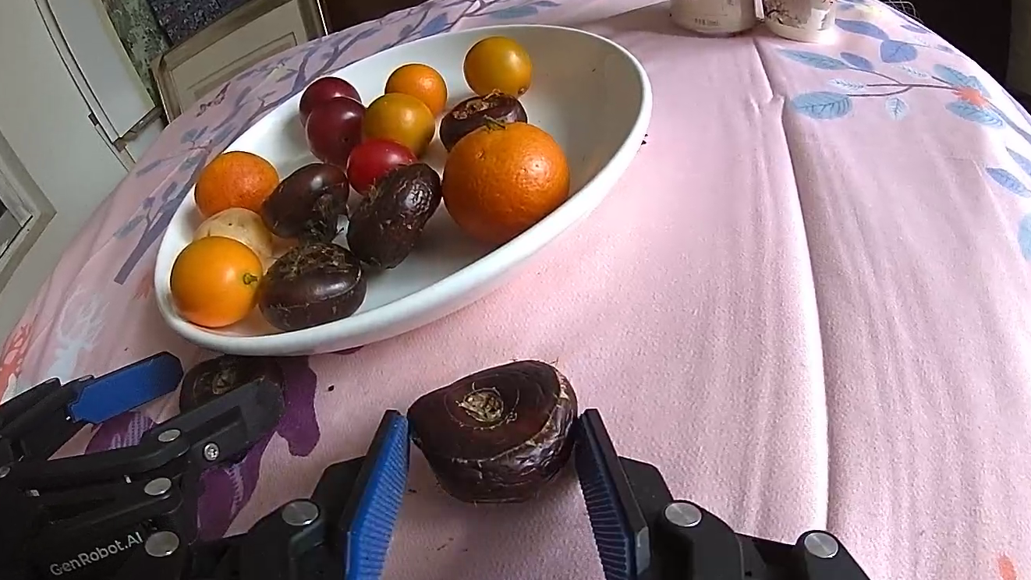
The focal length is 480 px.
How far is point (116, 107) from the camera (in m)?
1.028
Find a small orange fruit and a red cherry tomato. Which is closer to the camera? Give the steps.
Small orange fruit: pixel (505, 177), depth ≈ 14.8 cm
Red cherry tomato: pixel (371, 159), depth ≈ 19.7 cm
Compare the depths: 14.8 < 19.7
Answer: small orange fruit
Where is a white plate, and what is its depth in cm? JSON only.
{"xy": [588, 96], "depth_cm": 22.1}
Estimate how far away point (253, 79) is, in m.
0.506
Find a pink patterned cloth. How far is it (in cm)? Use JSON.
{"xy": [839, 300], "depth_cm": 12.5}
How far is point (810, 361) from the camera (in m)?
0.117
